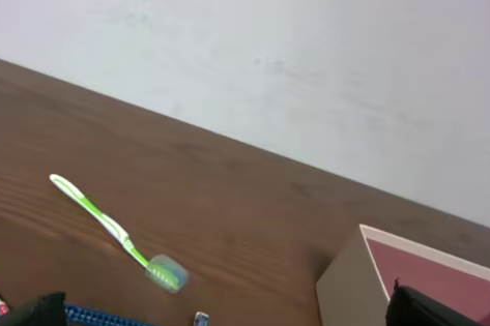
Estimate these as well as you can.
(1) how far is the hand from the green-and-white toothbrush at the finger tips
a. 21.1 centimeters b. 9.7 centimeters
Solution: a.
